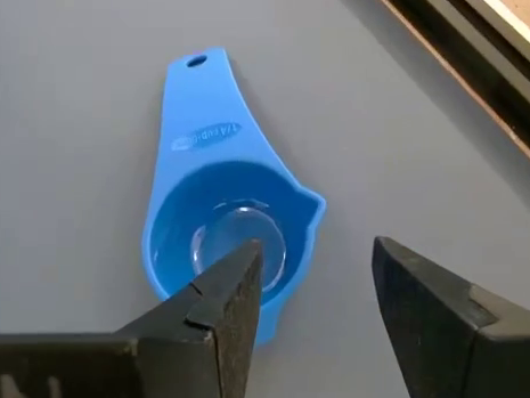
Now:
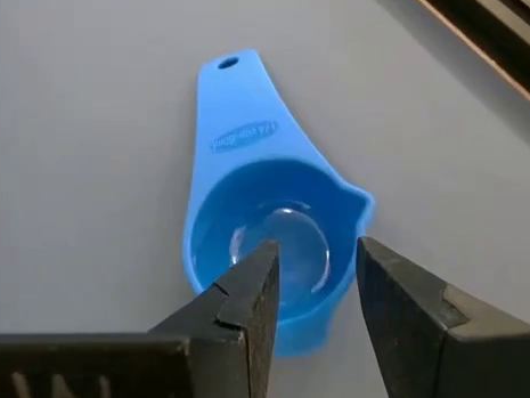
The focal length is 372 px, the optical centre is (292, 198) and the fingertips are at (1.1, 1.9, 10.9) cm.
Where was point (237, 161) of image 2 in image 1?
[198, 162]
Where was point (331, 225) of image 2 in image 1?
[286, 224]
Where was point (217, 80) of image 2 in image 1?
[185, 78]
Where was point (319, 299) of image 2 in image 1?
[269, 297]
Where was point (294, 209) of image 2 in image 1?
[253, 207]
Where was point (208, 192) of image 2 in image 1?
[168, 191]
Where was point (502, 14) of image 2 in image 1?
[460, 25]
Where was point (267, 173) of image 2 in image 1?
[226, 174]
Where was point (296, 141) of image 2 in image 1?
[256, 144]
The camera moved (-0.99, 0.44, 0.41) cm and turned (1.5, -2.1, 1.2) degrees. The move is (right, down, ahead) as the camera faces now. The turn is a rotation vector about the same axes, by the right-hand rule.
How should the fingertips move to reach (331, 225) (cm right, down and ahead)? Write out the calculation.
Match in image 1: (286, 224)
Lens distortion: small
Corrected for the turn = (286, 224) rotated by (-1.5, 2.1, -1.2) degrees = (300, 234)
Disparity in x = 300 - 331 = -31 px
Pixels from centre = 300 - 292 = 8 px
Depth = (focal length * move right - pixels from centre * move ahead) / disparity = (372 * (-0.99) - 8 * 0.41) / (-31) = (-368.28 - 3.28) / (-31) = -371.56 / (-31) = 12.0 cm
Right of the camera = (x - centre x) * depth / focal length = (331 - 292) * 12.0 / 372 = 1.3 cm
Down from the camera = (y - centre y) * depth / focal length = (225 - 198) * 12.0 / 372 = 0.9 cm
From the fingertips = (right, down, depth) - fingertips = (1.3, 0.9, 12.0) - (1.1, 1.9, 10.9) = (0.2, -1.0, 1.1) cm
Would the fingertips close on that exact spot? maybe
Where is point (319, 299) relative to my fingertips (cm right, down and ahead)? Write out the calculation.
Match in image 1: (269, 297)
Lens distortion: small
Corrected for the turn = (269, 297) rotated by (-1.5, 2.1, -1.2) degrees = (285, 308)
Disparity in x = 285 - 319 = -34 px
Pixels from centre = 285 - 292 = -7 px
Depth = (focal length * move right - pixels from centre * move ahead) / disparity = (372 * (-0.99) - (-7) * 0.41) / (-34) = (-368.28 - (-2.87)) / (-34) = -365.41 / (-34) = 10.7 cm
Right of the camera = (x - centre x) * depth / focal length = (319 - 292) * 10.7 / 372 = 0.8 cm
Down from the camera = (y - centre y) * depth / focal length = (299 - 198) * 10.7 / 372 = 2.9 cm
From the fingertips = (right, down, depth) - fingertips = (0.8, 2.9, 10.7) - (1.1, 1.9, 10.9) = (-0.3, 1.0, -0.2) cm
Would the fingertips close on that exact spot? yes
